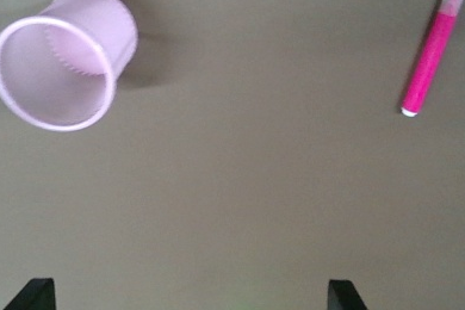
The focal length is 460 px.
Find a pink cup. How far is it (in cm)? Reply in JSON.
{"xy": [59, 60], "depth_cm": 42.4}
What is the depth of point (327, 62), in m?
0.418
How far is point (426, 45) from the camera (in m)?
0.401
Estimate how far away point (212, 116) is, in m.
0.453
